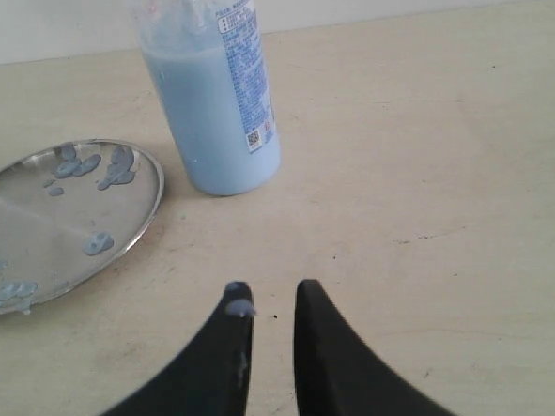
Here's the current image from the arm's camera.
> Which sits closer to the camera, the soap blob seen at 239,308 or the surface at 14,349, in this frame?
The soap blob seen at 239,308, I think.
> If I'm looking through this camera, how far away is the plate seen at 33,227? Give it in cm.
Its depth is about 39.2 cm.
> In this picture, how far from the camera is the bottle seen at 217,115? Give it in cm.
The bottle seen at 217,115 sits about 33.5 cm away.
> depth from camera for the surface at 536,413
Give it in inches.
It's 9.0 in away.
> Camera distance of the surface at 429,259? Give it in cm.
The depth is 30.7 cm.
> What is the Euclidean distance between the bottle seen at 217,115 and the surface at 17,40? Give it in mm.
About 501 mm apart.
